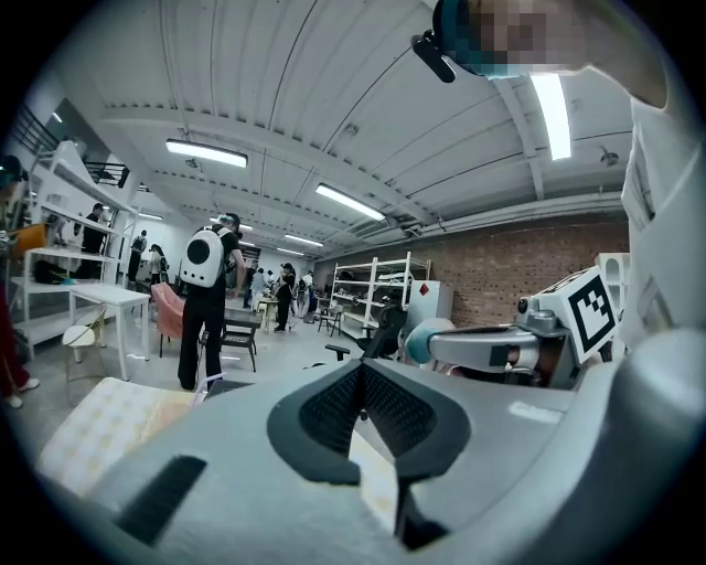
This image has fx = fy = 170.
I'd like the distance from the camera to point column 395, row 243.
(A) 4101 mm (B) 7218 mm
(A)
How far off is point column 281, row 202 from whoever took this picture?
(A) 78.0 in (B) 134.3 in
(B)
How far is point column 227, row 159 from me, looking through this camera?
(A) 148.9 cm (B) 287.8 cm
(A)
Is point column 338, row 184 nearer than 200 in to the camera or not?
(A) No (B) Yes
(B)
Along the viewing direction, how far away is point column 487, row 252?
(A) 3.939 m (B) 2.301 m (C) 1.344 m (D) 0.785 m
(B)
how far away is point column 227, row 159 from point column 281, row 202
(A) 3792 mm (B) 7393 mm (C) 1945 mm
(C)
